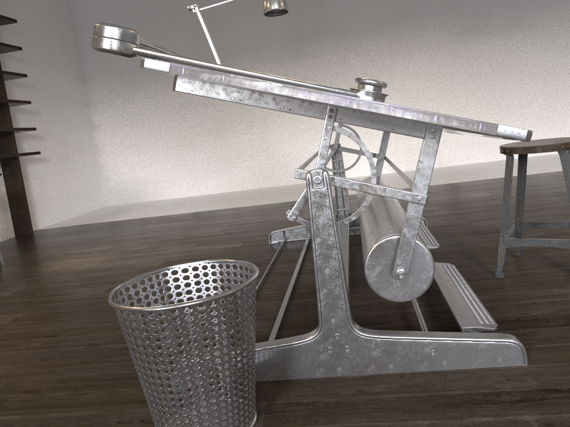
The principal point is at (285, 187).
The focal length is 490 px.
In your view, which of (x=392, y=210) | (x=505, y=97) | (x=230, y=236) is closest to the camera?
(x=392, y=210)

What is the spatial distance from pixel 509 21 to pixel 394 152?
6.62 feet

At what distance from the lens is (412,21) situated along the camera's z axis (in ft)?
19.6

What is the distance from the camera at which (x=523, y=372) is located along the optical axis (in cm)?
127

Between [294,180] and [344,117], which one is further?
[294,180]

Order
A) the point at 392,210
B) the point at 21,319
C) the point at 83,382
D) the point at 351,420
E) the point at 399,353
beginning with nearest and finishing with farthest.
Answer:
the point at 351,420 → the point at 399,353 → the point at 83,382 → the point at 392,210 → the point at 21,319

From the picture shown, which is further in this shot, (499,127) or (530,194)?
(530,194)

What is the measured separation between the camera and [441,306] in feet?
5.80

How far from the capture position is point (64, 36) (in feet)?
20.7

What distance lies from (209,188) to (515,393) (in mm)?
5654

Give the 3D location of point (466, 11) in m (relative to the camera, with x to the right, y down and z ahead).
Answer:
(2.17, -2.10, 5.89)

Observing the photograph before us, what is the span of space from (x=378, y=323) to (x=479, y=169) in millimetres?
4257

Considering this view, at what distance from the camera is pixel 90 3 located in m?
6.47

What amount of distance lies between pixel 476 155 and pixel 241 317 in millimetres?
5610

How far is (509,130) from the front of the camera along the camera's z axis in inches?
42.5

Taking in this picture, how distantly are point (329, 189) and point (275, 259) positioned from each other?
4.85ft

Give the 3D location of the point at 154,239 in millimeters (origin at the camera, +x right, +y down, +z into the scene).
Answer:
(-1012, 400, 3823)

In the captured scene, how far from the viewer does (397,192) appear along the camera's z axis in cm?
132

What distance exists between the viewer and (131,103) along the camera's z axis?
6.58 metres

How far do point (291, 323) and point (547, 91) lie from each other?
5408 mm

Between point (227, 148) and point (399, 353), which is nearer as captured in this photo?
point (399, 353)

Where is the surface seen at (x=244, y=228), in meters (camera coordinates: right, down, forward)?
(-0.31, 0.31, 3.76)

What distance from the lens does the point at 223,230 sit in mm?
3802
